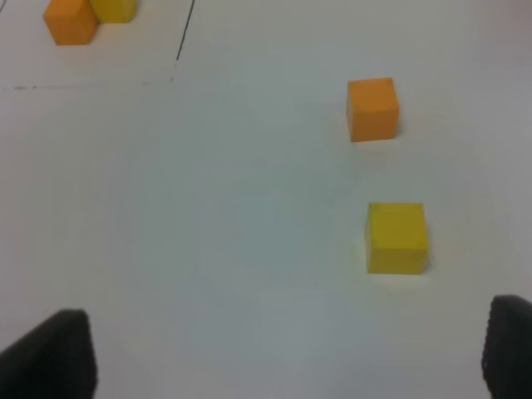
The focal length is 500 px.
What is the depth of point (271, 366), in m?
0.329
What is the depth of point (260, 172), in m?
0.431
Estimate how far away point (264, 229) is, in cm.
39.5
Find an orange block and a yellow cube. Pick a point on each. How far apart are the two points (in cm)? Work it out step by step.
Orange block: pixel (371, 99), depth ~ 42.8 cm
Yellow cube: pixel (396, 228), depth ~ 34.8 cm
Gap across the image ~ 10.4 cm
Depth gap = 42.8 - 34.8 = 8.0 cm
Straight-line distance = sqrt(gap across the image**2 + depth gap**2) = sqrt(10.4**2 + 8.0**2) = 13.1 cm
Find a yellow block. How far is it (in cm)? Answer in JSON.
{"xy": [115, 14], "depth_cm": 55.6}
